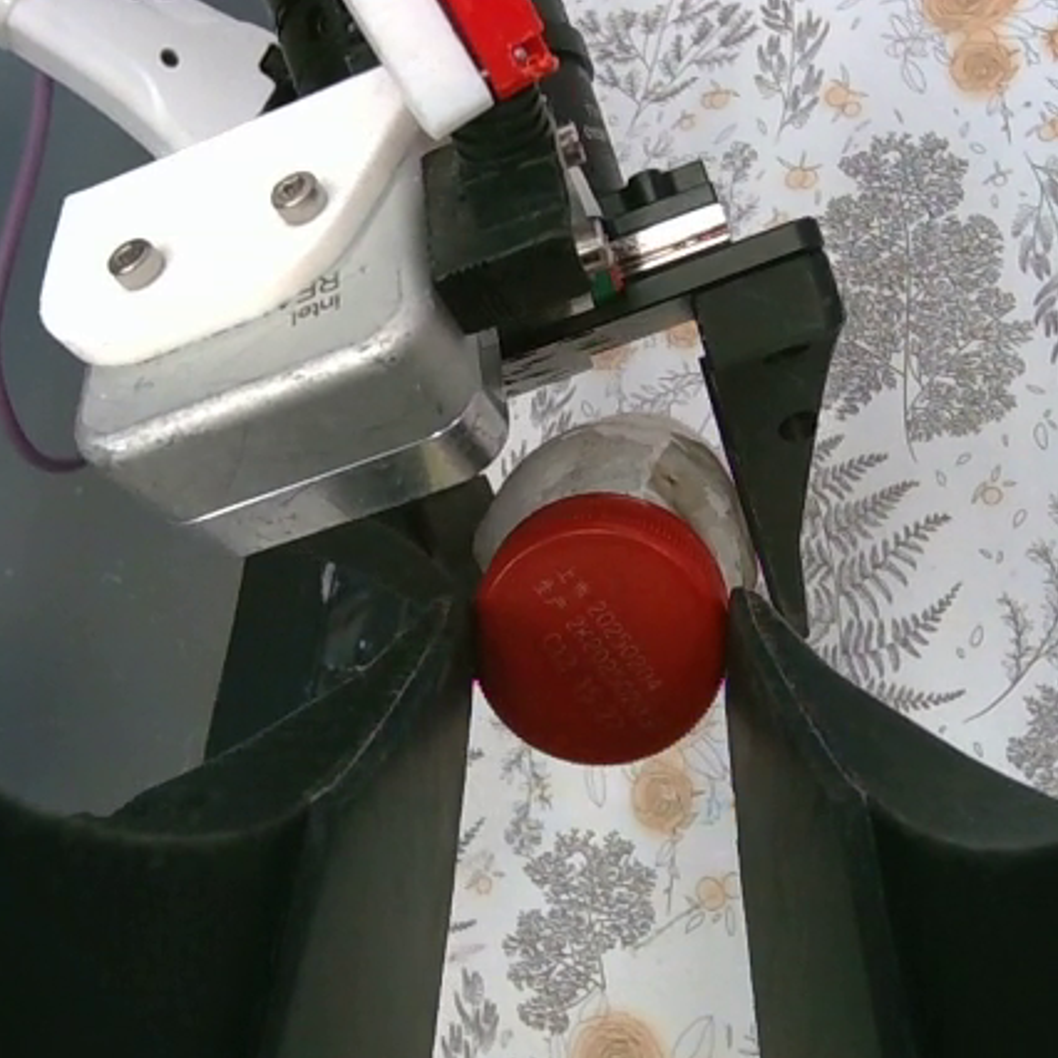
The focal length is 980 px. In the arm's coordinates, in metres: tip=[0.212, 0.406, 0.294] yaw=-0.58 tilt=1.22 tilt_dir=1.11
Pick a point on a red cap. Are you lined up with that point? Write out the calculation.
Red cap: at (602, 597)
Going straight down, the gripper lands at: (602, 615)
Error right in the picture: about 0.005 m
Error up in the picture: about 0.000 m
Picture right, in the arm's axes = (cos(yaw), sin(yaw)) = (cos(-0.58), sin(-0.58)) = (0.836, -0.548)
Picture up, in the arm's axes = (-sin(yaw), cos(yaw)) = (0.548, 0.836)
Move = error right * picture right + error up * picture up = 0.005 * (0.836, -0.548) + 0.000 * (0.548, 0.836) = (0.004, -0.003) m
Target = tip + move = (0.212, 0.406) + (0.004, -0.003) = (0.216, 0.403) m
Distance to move = sqrt(0.004^2 + (-0.003)^2) = 0.005 m
Lined up (within 0.02 m)? 0.005 < 0.02, so yes
